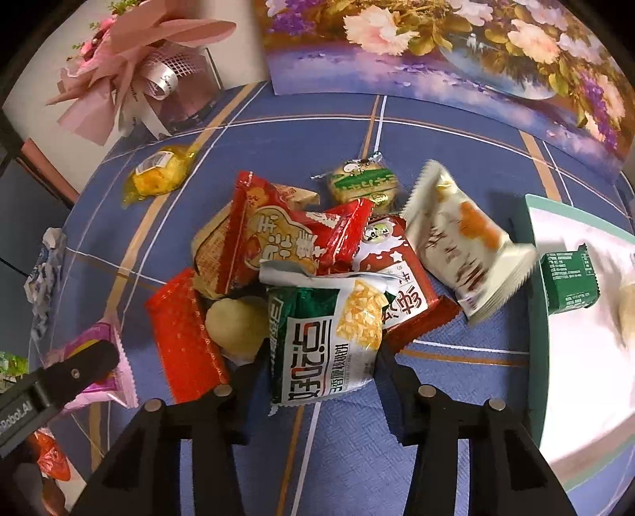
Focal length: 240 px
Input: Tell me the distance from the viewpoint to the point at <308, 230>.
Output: Seen from the camera, the point at <308, 230> lies at a depth of 4.4 inches.
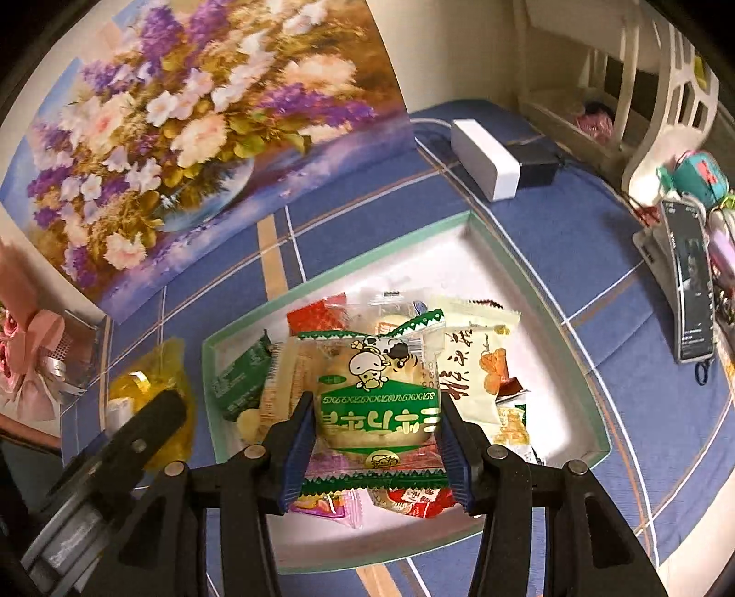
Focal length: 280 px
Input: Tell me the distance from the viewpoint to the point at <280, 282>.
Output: Seen from the camera, the point at <280, 282> lies at a depth of 11.5 inches.
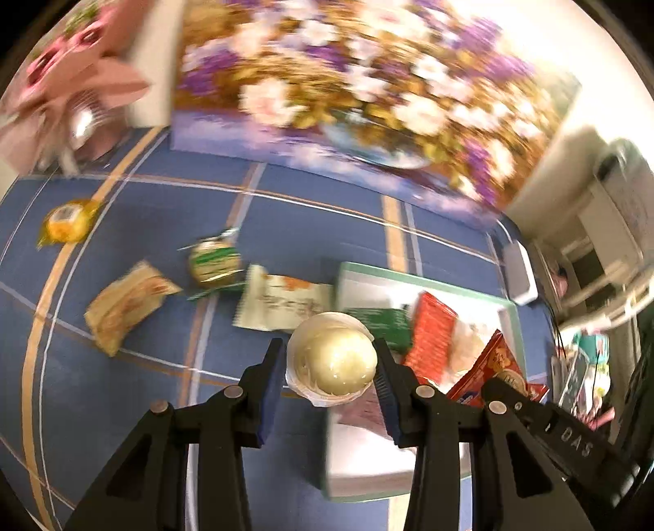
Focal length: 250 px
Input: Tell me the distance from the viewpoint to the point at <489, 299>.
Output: Seen from the camera, the point at <489, 299> lies at a depth of 12.1 inches.
